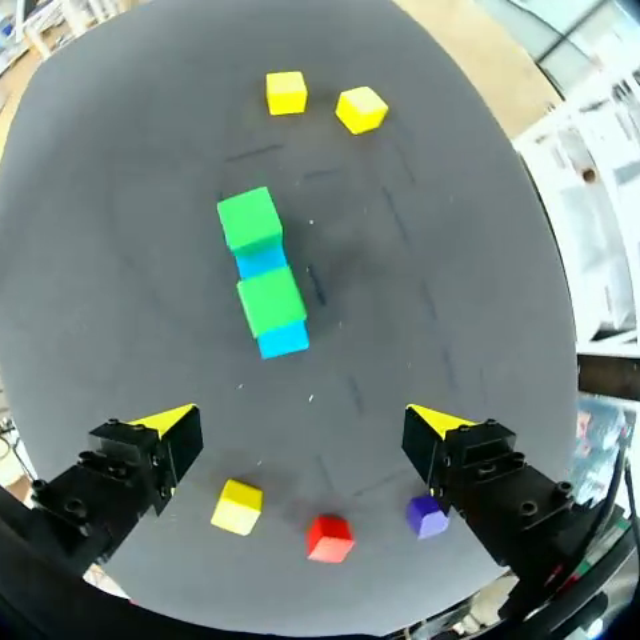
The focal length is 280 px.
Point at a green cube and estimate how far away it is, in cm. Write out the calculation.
Location: (270, 296)
Edges: (245, 310), (297, 291)
Span in the image = √((297 − 245)² + (310 − 291)²) = 55 px
Actual span ≈ 2.9 cm
Depth = focal length × actual span / span in the image = 280 × 2.9 / 55 = 14.8 cm
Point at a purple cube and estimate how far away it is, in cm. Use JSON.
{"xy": [427, 519], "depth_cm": 17.9}
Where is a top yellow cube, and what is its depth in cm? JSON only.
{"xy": [284, 87], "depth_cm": 18.2}
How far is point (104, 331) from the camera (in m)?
0.188
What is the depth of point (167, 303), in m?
0.195
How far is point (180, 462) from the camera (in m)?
0.081
